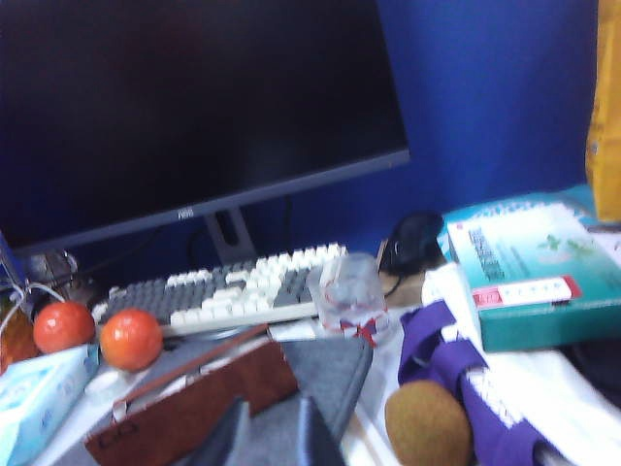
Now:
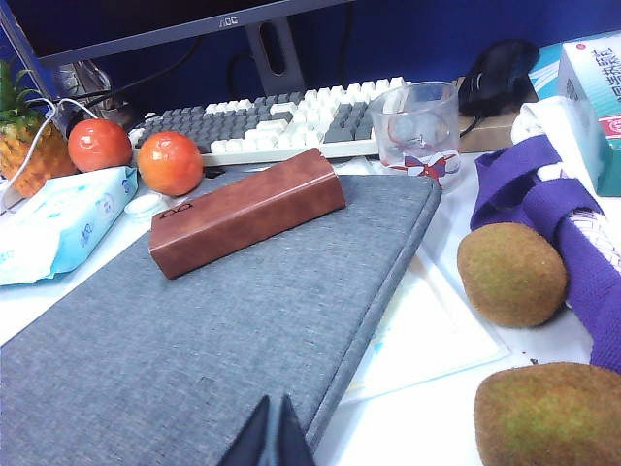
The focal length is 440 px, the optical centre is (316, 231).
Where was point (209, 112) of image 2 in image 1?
[170, 284]
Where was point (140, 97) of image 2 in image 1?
[104, 273]
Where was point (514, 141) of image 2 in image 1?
[424, 303]
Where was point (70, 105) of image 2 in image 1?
[38, 290]
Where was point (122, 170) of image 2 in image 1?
[84, 349]
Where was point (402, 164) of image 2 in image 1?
[338, 326]
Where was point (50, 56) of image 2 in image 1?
[23, 248]
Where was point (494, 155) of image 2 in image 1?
[412, 315]
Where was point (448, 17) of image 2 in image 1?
[369, 195]
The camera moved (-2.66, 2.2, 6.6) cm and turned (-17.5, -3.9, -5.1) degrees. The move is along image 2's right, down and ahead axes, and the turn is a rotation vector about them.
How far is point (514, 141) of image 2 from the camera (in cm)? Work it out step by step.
Same point in image 1: (424, 303)
Lens distortion: small
Without the rotation = (424, 303) rotated by (17.5, 3.9, 5.1) degrees = (455, 179)
Parallax in x = 455 - 514 = -59 px
Pixels from centre = 455 - 316 = 139 px
Depth = (focal length × move right - pixels from centre × move ahead) / parallax = (440 × (-2.66) - 139 × 6.6) / (-59) = (-1170.4 - 917.4) / (-59) = -2087.8 / (-59) = 35.4 cm
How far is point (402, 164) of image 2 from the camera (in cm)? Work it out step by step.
Same point in image 1: (338, 326)
Lens distortion: small
Without the rotation = (338, 326) rotated by (17.5, 3.9, 5.1) degrees = (365, 193)
Parallax in x = 365 - 402 = -37 px
Pixels from centre = 365 - 316 = 49 px
Depth = (focal length × move right - pixels from centre × move ahead) / parallax = (440 × (-2.66) - 49 × 6.6) / (-37) = (-1170.4 - 323.4) / (-37) = -1493.8 / (-37) = 40.4 cm
